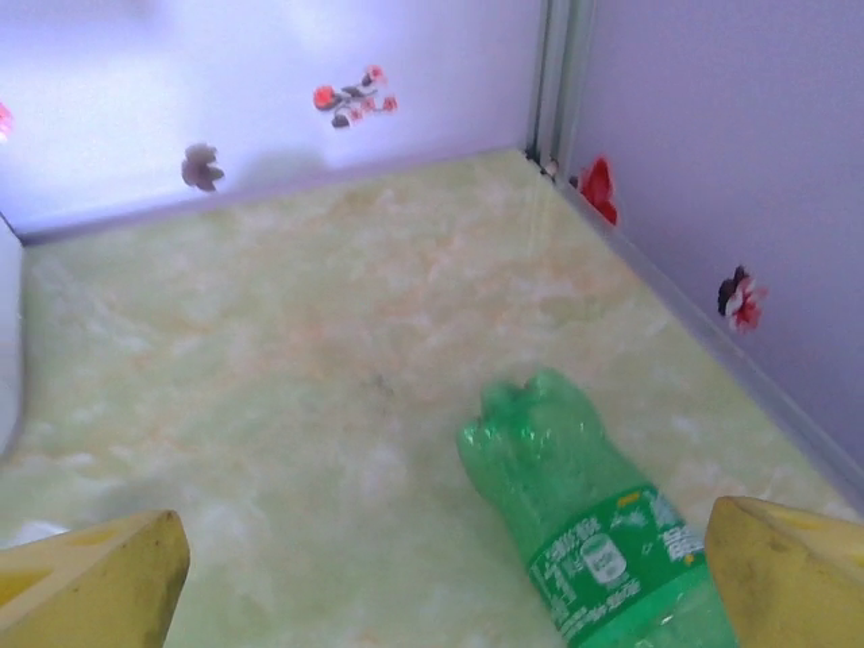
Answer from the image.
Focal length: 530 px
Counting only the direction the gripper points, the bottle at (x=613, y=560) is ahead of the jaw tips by 5.5 cm.
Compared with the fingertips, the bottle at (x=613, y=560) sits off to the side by 5.7 cm right.
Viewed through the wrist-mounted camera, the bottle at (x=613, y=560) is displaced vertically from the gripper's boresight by 7.2 cm down.
